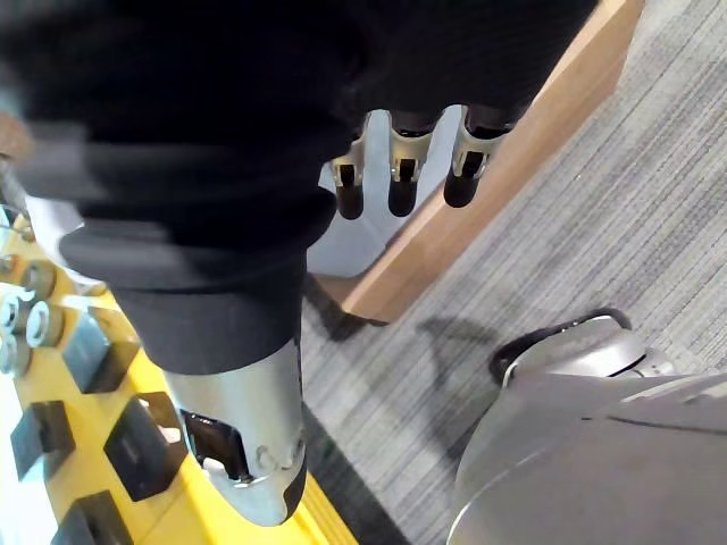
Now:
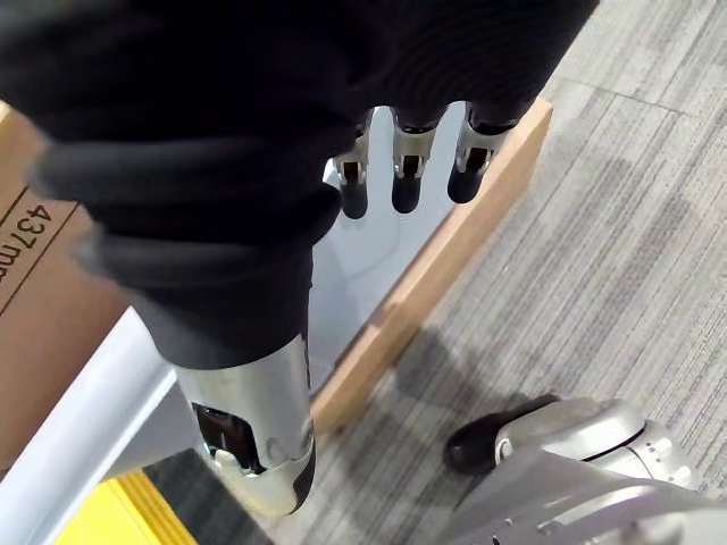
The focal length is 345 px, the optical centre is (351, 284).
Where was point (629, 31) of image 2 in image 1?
out of view
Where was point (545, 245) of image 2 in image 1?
[626, 154]
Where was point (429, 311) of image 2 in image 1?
[487, 221]
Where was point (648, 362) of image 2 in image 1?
[723, 280]
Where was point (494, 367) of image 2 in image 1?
[549, 279]
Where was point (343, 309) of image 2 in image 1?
hidden
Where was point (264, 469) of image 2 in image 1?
on the gripper
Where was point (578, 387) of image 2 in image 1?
[639, 302]
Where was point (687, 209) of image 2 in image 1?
out of view
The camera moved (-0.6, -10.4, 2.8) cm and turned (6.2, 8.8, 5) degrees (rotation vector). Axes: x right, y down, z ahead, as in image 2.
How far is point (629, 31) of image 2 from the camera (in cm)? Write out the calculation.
Match in image 1: out of view, so can't triangulate
Estimated depth ≈ 59.6 cm
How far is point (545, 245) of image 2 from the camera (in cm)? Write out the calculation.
Match in image 1: (626, 154)
Lens distortion: small
With the camera's turn undone = (626, 154) rotated by (-6.2, -8.8, -5) degrees = (532, 187)
Parallax in y = 187 − 245 = -58 px
Pixels from centre = 187 − 284 = -97 px
Depth = (focal length × move down − pixels from centre × move ahead) / parallax = (345 × (-10.4) − (-97) × 2.8) / (-58) = (-3588 − (-271.6)) / (-58) = -3316.4 / (-58) = 57.2 cm
